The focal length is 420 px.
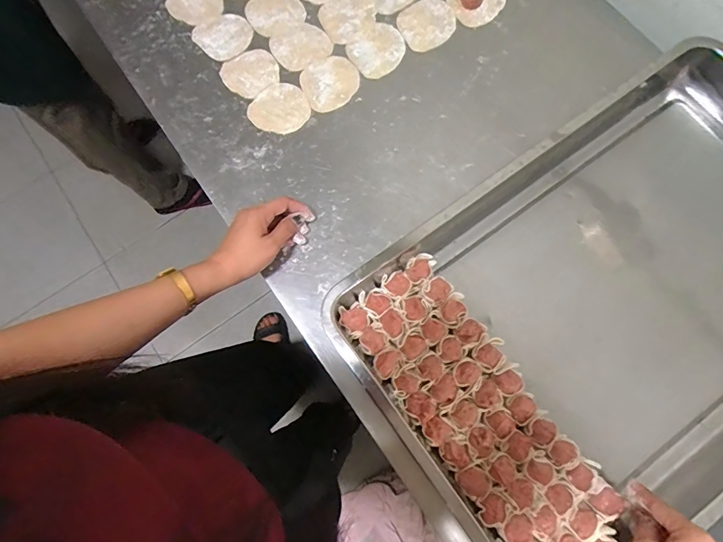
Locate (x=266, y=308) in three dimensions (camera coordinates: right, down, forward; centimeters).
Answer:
(-28.5, 11.3, 126.5)

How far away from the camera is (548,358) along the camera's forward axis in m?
0.475

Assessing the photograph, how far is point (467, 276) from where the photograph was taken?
499mm

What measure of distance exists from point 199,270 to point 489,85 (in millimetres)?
442

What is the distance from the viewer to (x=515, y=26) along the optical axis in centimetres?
58.5

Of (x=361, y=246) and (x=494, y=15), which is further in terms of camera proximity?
(x=494, y=15)

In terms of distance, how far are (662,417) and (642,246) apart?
0.198 meters

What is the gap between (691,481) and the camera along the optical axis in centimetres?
42.9

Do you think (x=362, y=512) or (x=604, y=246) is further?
(x=362, y=512)

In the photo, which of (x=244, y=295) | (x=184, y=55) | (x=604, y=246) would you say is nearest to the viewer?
(x=604, y=246)

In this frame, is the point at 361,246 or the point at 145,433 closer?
the point at 145,433

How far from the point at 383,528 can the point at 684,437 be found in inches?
34.74

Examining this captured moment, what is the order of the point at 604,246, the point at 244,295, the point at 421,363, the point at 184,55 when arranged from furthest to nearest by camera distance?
1. the point at 244,295
2. the point at 184,55
3. the point at 604,246
4. the point at 421,363

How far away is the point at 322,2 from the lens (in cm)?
60.1

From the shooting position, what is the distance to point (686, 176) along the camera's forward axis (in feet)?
1.726

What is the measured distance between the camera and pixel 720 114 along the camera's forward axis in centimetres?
53.1

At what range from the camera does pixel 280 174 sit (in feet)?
1.778

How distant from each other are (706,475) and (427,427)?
288 mm

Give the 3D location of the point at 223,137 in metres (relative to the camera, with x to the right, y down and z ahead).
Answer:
(-0.181, -0.176, 0.554)

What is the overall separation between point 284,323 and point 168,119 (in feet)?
2.599

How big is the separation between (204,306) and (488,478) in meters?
1.035

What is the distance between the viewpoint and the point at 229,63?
0.579m

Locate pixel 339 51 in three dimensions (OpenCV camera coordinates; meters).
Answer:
(-0.030, -0.301, 0.578)
